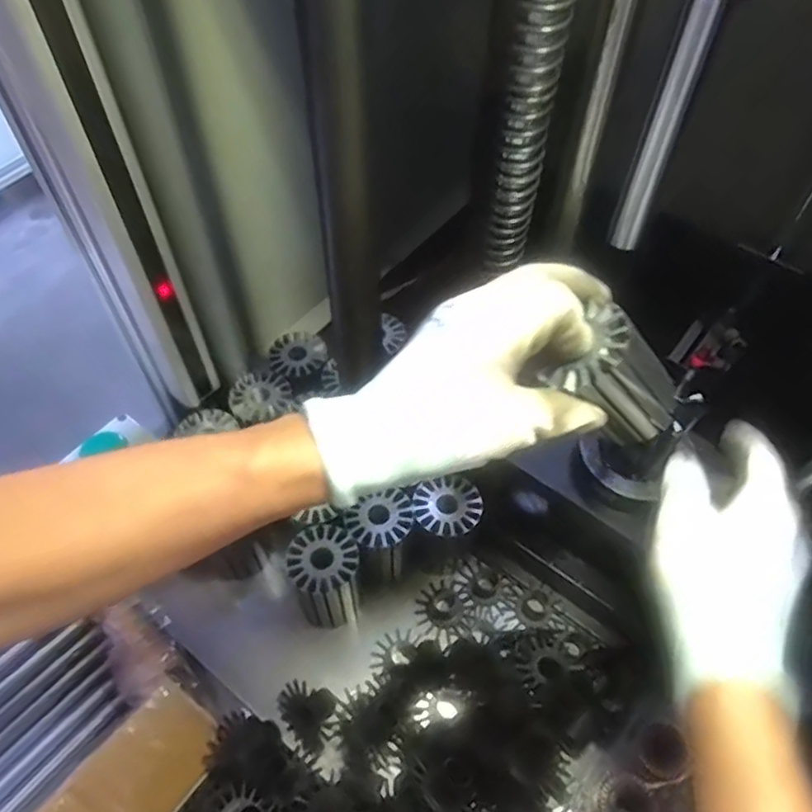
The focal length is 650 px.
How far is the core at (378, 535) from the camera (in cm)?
51.7
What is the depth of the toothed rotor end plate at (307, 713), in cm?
47.4
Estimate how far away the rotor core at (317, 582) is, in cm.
50.1
